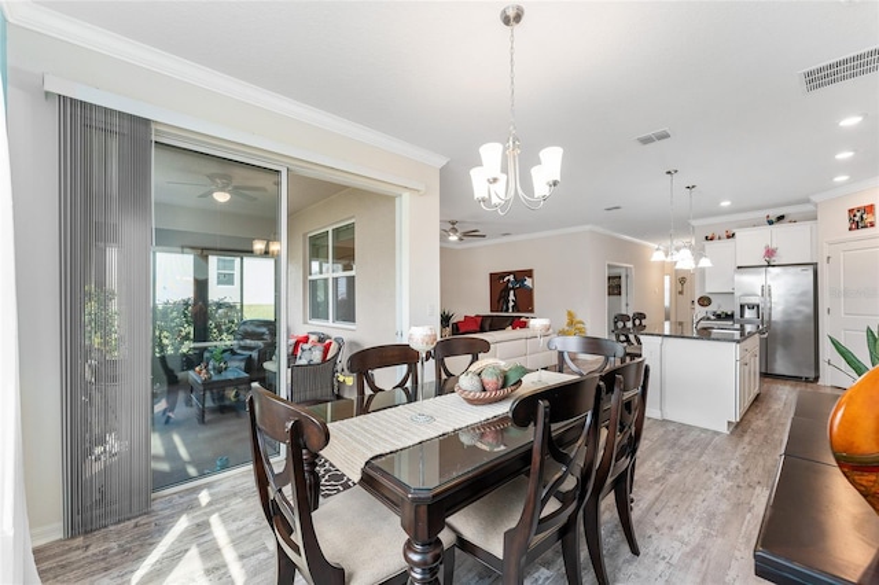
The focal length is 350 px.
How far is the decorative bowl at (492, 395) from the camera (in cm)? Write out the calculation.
Endpoints: (455, 391), (520, 387)
True span: about 30.9 cm
Apparent span = sqrt((520 - 455)^2 + (391 - 387)^2) = 65 px
Depth = focal length * true span / apparent span = 350 * 30.9 / 65 = 166.4 cm
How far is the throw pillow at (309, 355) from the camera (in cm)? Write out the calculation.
Endpoints: (296, 356), (323, 355)
True span: about 32.7 cm
Apparent span = sqrt((323 - 296)^2 + (356 - 355)^2) = 27 px
Depth = focal length * true span / apparent span = 350 * 32.7 / 27 = 423.9 cm
